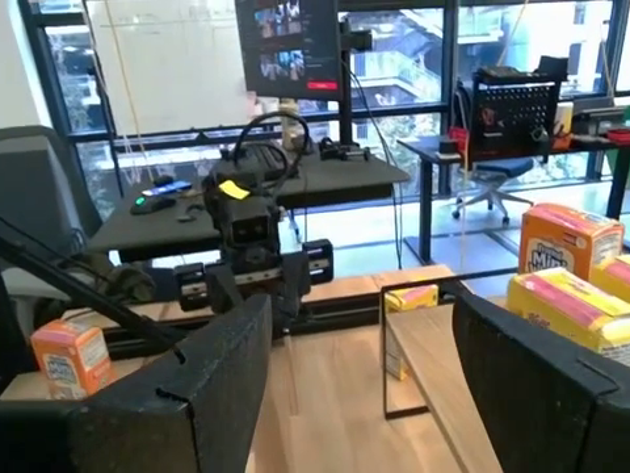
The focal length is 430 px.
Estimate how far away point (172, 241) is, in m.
0.997
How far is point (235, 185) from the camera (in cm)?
49.4
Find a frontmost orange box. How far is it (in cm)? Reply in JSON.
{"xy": [70, 343], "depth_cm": 50.0}
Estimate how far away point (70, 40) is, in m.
3.148
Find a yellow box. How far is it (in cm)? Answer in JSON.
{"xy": [553, 300], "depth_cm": 24.9}
